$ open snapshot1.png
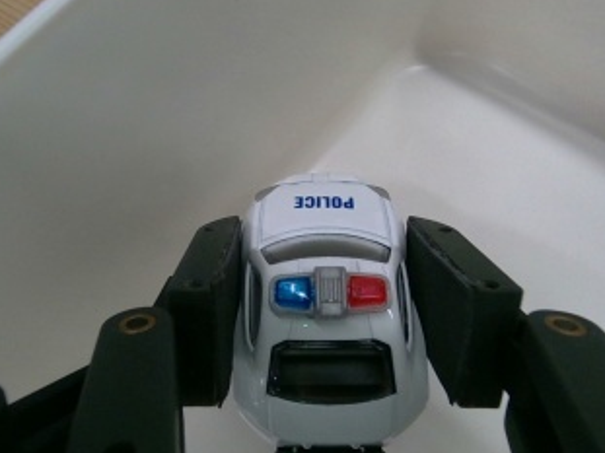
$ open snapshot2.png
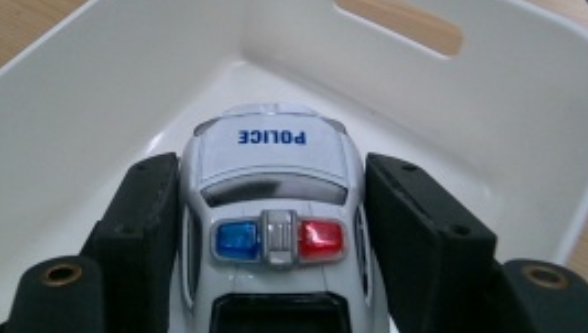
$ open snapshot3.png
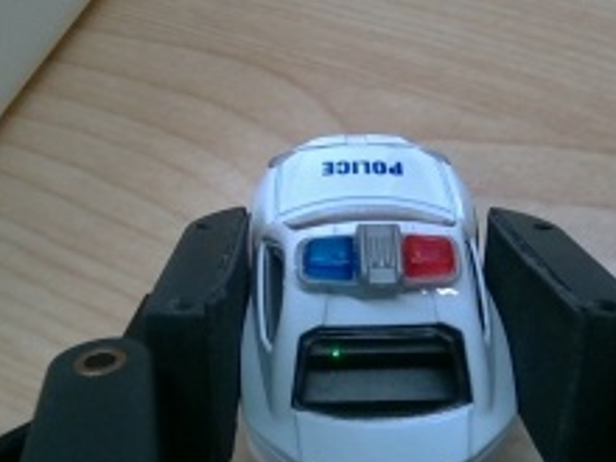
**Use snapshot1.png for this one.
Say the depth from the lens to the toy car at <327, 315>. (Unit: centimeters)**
Around 8.3 centimeters.

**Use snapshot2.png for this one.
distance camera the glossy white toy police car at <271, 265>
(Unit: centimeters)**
Close to 8.3 centimeters.

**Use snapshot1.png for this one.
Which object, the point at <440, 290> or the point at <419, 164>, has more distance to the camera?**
the point at <419, 164>

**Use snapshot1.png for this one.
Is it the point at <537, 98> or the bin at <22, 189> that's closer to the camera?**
The bin at <22, 189>.

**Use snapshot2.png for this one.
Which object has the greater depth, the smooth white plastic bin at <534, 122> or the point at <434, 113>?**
The point at <434, 113>.

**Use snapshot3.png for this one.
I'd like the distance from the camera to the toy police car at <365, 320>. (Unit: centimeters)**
It's roughly 8.0 centimeters from the lens.

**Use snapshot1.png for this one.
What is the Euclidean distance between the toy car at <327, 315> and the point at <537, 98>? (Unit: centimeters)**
Looks like 11.4 centimeters.

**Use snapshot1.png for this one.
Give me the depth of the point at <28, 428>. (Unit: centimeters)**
Depth: 6.0 centimeters.

